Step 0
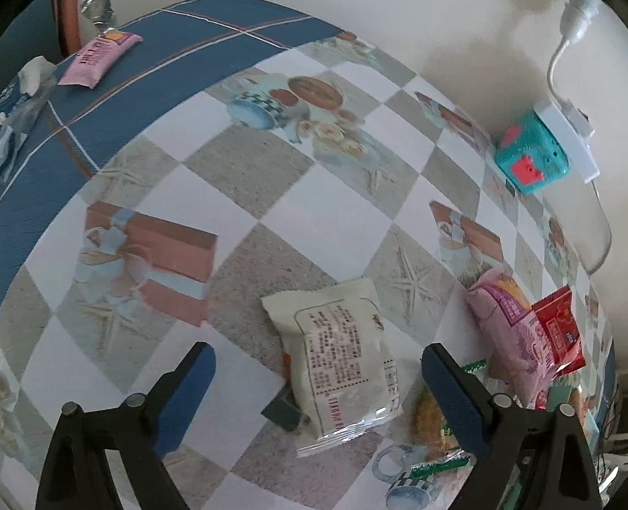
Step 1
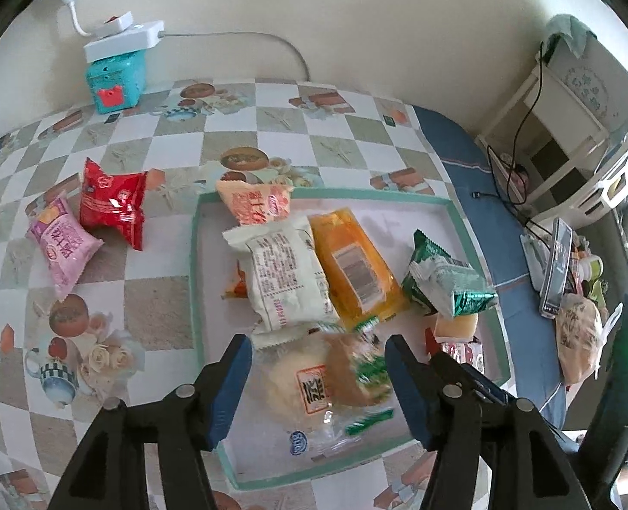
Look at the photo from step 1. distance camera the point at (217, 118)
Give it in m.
Approx. 0.298 meters

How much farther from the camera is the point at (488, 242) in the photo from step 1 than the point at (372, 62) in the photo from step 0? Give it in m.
0.077 meters

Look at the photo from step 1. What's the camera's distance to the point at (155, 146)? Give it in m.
Approx. 0.254 meters

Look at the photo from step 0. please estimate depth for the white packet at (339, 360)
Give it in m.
Approx. 0.118 meters

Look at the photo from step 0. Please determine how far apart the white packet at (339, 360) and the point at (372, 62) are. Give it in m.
Approx. 0.329 meters

